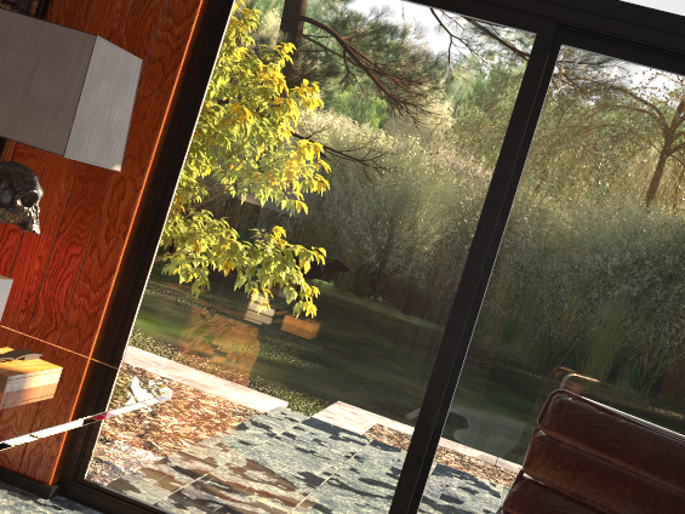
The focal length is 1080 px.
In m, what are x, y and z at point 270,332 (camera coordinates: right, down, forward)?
(-0.23, 0.24, 3.45)

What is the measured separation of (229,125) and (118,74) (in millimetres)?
1053

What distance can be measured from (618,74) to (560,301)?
0.72 meters

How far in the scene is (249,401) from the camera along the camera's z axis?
3463 millimetres

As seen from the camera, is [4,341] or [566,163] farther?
[566,163]

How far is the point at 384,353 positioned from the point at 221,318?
1.78ft

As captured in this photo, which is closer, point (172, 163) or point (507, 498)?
point (507, 498)

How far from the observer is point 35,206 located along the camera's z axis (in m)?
2.45

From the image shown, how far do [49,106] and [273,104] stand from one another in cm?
125

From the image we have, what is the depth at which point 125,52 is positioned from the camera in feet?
8.09

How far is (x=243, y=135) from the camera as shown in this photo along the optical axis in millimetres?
3487

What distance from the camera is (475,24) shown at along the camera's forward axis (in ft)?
11.0

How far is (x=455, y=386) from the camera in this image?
11.1 feet

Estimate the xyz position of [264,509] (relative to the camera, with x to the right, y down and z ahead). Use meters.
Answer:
(-0.25, 0.80, 3.44)

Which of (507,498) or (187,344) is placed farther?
(187,344)

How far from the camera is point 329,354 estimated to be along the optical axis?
3.42m

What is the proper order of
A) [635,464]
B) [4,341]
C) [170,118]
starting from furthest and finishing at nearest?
[170,118] > [635,464] > [4,341]

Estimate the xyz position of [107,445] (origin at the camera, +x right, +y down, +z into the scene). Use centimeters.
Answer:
(-77, 62, 355)

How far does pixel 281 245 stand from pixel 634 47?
1258 millimetres

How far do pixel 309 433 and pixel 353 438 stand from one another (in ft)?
0.46

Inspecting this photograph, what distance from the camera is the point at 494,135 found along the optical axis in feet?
10.9

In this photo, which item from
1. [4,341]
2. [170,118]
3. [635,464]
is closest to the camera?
[4,341]

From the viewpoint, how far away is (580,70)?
3.34m
